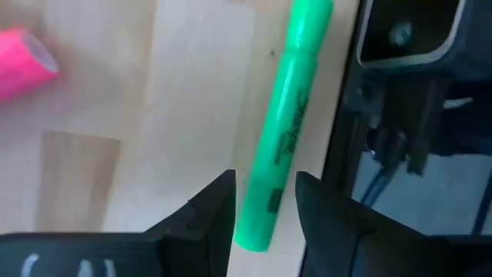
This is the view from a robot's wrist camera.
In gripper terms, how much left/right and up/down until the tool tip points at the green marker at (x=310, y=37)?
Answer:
About 1.6 cm to the right and 6.1 cm up.
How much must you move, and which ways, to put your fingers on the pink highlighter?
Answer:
8.6 cm to the left, 5.2 cm up and 0.7 cm back to reach the pink highlighter.
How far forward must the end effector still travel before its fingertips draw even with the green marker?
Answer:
About 1.8 cm.
